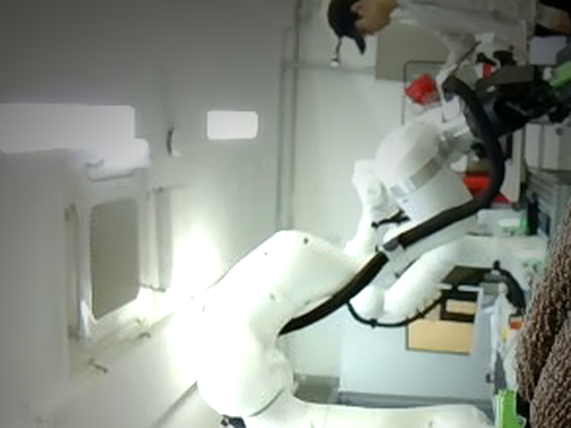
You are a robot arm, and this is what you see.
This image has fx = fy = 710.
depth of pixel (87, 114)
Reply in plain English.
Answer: The camera is separated from pixel (87, 114) by 2.8 m.
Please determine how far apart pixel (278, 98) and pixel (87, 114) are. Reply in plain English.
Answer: The actual distance between pixel (278, 98) and pixel (87, 114) is close to 2.5 m.
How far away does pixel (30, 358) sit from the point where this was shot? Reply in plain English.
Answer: From the lens, pixel (30, 358) is about 2.5 m away.
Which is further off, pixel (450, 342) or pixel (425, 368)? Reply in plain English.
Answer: Out of pixel (450, 342) and pixel (425, 368), the one further from the camera is pixel (425, 368).
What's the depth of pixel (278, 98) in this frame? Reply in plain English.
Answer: The distance between the lens and pixel (278, 98) is 5.2 m.
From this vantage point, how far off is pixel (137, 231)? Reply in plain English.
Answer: In this image, the depth of pixel (137, 231) is roughly 3.3 m.
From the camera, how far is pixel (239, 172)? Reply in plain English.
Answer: The depth of pixel (239, 172) is 4.7 m.
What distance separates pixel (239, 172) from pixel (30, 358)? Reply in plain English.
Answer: The straight-line distance between pixel (239, 172) and pixel (30, 358) is 2.4 m.
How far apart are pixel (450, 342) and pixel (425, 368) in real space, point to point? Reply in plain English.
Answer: The estimated distance from pixel (425, 368) to pixel (450, 342) is 2.0 m.
